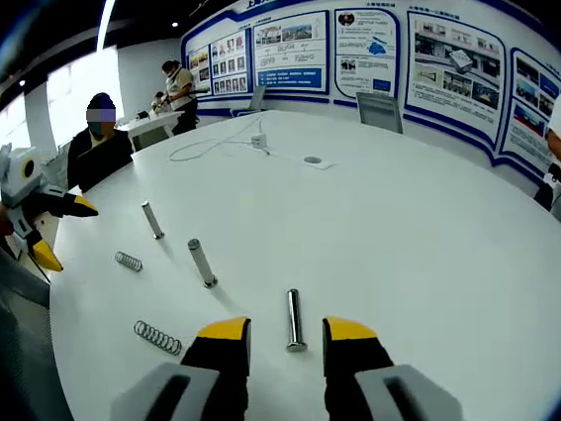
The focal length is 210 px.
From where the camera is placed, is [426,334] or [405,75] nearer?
[426,334]

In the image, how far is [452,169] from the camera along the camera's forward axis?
478 mm

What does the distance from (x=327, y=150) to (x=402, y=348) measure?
496mm

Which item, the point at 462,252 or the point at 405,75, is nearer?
the point at 462,252

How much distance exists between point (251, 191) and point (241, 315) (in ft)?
0.741

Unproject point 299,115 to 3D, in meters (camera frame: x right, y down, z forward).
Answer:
(0.098, -0.516, 1.043)

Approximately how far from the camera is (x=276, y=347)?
14.6cm

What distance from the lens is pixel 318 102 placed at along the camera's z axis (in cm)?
217.4

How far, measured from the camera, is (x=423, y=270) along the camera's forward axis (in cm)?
19.9

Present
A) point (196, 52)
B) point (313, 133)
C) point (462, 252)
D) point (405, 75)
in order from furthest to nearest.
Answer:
point (196, 52)
point (405, 75)
point (313, 133)
point (462, 252)

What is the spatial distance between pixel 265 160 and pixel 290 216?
0.225 metres

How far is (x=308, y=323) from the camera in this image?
0.164 meters

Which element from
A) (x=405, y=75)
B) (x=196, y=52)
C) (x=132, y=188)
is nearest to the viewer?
(x=132, y=188)

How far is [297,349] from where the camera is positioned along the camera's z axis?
13.9 centimetres

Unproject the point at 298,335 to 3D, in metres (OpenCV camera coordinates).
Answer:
(0.013, 0.098, 0.143)

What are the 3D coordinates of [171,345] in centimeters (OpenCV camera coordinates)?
(-9.7, 11.5, 13.5)

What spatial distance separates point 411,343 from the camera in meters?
0.132

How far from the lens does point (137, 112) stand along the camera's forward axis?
3.305 m

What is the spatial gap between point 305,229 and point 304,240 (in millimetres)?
21

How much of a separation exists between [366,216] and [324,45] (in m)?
2.322

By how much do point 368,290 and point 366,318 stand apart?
33 mm

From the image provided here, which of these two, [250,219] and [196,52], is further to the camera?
[196,52]

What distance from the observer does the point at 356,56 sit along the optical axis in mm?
1570
